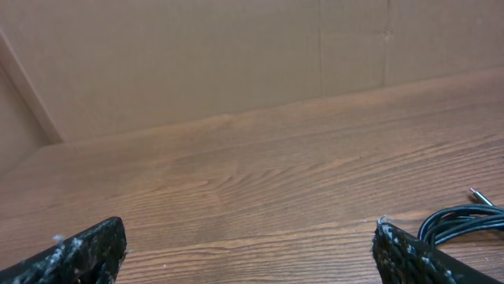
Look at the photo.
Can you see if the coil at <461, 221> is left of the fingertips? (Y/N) N.
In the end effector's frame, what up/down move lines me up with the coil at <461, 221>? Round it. Down: 11 cm.
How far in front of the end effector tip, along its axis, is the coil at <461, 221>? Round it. Approximately 12 cm.
